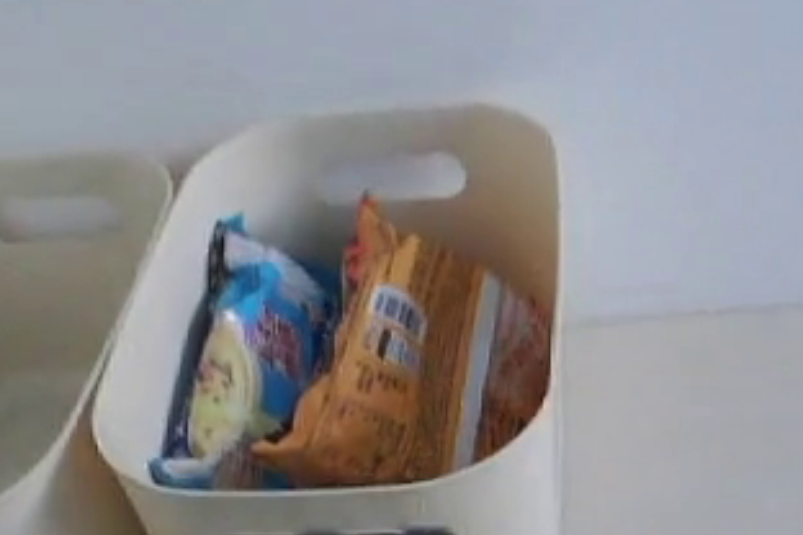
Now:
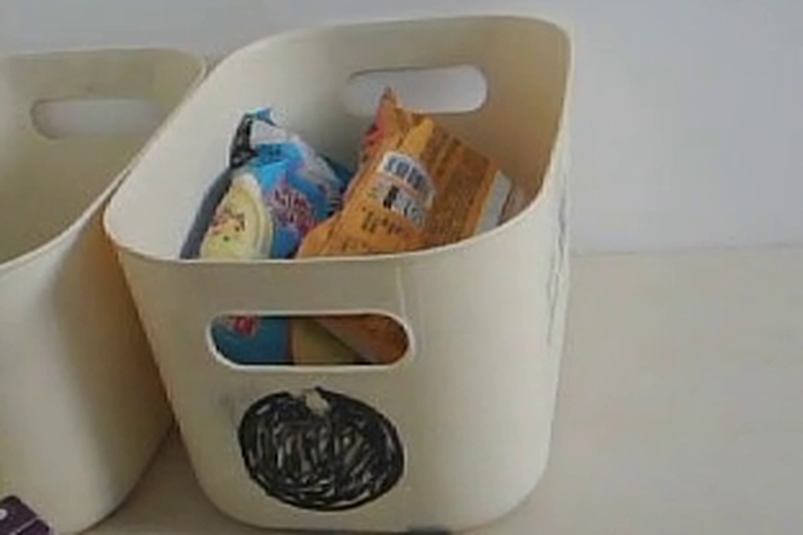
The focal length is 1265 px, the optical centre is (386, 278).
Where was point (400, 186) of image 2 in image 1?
[391, 328]
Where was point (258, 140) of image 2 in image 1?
[234, 259]
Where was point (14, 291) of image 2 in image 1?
[6, 523]
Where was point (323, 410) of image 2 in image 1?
out of view
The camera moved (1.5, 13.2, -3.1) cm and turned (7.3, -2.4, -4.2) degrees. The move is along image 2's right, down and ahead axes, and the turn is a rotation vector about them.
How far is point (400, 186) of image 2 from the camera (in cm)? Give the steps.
In image 1: (391, 328)
Lens distortion: small
Corrected for the turn = (391, 328) rotated by (-7.3, 2.4, 4.2) degrees = (435, 493)
Shift in y = 493 - 186 = 307 px
Pixels from centre = 493 - 278 = 215 px
Depth = (focal length * move down - pixels from centre * move ahead) / shift = (1265 * 13.2 - 215 * (-3.1)) / 307 = (16698 - (-666.5)) / 307 = 17364.5 / 307 = 56.6 cm
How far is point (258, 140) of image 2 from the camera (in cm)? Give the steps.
In image 1: (234, 259)
Lens distortion: small
Corrected for the turn = (234, 259) rotated by (-7.3, 2.4, 4.2) degrees = (283, 411)
Shift in y = 411 - 140 = 271 px
Pixels from centre = 411 - 278 = 133 px
Depth = (focal length * move down - pixels from centre * move ahead) / shift = (1265 * 13.2 - 133 * (-3.1)) / 271 = (16698 - (-412.3)) / 271 = 17110.3 / 271 = 63.1 cm
